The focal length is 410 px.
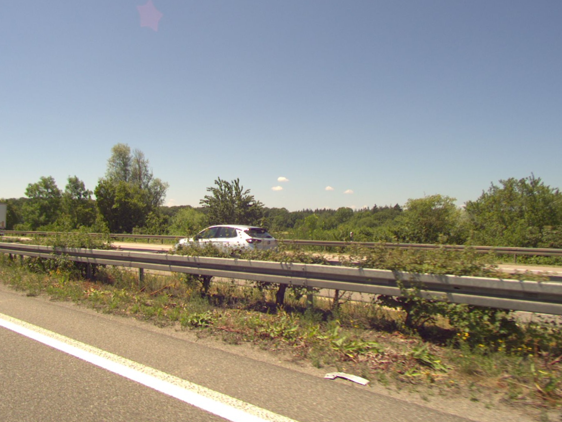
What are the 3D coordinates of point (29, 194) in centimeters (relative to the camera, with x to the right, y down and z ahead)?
(-4130, -270, 6240)

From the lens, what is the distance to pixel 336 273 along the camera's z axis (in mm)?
5334

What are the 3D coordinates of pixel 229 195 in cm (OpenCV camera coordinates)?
(-563, -159, 4351)

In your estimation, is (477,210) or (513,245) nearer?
(513,245)

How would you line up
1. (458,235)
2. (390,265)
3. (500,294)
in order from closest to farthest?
(500,294) < (390,265) < (458,235)

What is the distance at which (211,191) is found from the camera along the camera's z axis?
4445 centimetres

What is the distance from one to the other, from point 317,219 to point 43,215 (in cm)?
4889

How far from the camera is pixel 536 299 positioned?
427 cm

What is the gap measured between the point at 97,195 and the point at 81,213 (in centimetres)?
562

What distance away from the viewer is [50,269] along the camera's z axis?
10063 mm

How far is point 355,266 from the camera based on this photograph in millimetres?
5524

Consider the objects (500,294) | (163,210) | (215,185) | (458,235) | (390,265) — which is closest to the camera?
(500,294)

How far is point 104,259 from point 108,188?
132 feet

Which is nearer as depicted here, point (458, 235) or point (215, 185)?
point (458, 235)

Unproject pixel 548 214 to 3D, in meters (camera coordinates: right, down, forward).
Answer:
(14.71, 0.21, 24.34)

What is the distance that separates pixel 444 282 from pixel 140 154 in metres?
50.2

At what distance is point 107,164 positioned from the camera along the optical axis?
5046 cm

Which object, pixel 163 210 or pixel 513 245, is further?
pixel 163 210

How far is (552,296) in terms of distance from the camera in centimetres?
420

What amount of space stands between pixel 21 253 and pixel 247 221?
35.1 m

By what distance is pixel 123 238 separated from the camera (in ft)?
123

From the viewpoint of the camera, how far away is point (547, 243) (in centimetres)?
2277

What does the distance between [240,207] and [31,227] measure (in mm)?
38053
